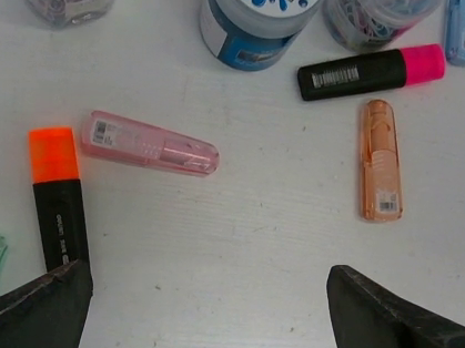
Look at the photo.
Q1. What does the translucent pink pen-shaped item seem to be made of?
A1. Plastic, it seems

Q2. How far away from the fingertips is the pastel pink highlighter @ (149, 143)? (Unit: centimetres)
A2. 14.3

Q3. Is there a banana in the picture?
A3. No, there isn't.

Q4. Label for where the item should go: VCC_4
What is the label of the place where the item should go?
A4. VCC_4

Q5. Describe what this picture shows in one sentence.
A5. Several highlighter-like pens and some small round containers lie on a pale, speckled surface, with two dark gripper fingers at the bottom edge.

